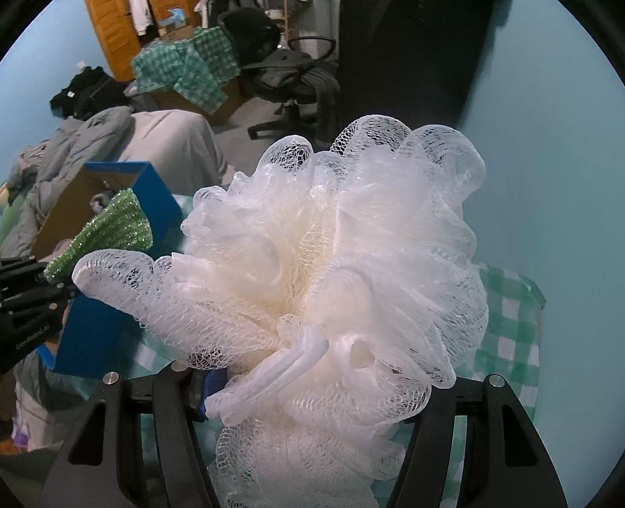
> How far back from the lens is the spot at pixel x=153, y=147? A rough figure will do.
87 cm
> What is the depth value of the spot at pixel x=199, y=104? A rough figure will do.
128 cm
> Estimate the distance from the camera to the spot at pixel x=428, y=375. A rough figure will do.
6 cm
> What is the distance between the camera and the spot at pixel x=281, y=310? A rough figure will do.
8 cm
> What's the z-distance of the spot at pixel x=111, y=185 from the camera? A rough figure will do.
34 cm
> Please verify whether the lens is less than 52 cm from the spot at pixel x=155, y=343.
Yes
> How far back from the lens is the spot at pixel x=157, y=295? A rough figure will do.
7 cm
> distance from the spot at pixel x=111, y=185 to the spot at pixel x=199, y=104? A rough figure will do.
131 cm
